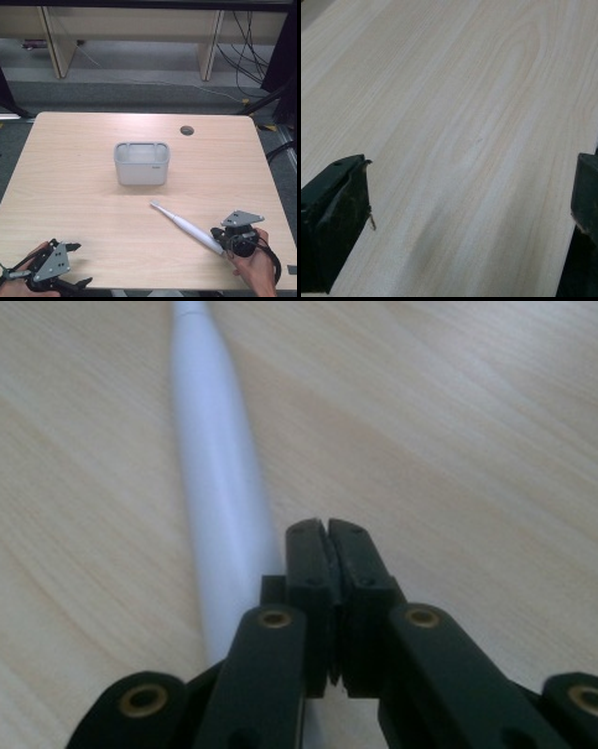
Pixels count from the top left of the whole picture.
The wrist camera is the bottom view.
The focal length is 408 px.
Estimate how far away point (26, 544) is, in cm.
13.6
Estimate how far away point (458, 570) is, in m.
0.134
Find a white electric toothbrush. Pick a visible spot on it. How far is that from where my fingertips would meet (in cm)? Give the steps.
Where the fingertips would meet: pixel (317, 548), depth ~ 11.2 cm
White electric toothbrush: pixel (217, 488), depth ~ 12.4 cm
Ahead = object depth - fingertip depth = 12.4 - 11.2 = 1.2 cm
Right of the fingertips ~ -2.9 cm
Down from the fingertips ~ -1.8 cm
Distance = sqrt(ahead**2 + right**2 + down**2) = sqrt(1.2**2 + (-2.9)**2 + (-1.8)**2) = 3.6 cm
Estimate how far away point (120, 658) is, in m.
0.123
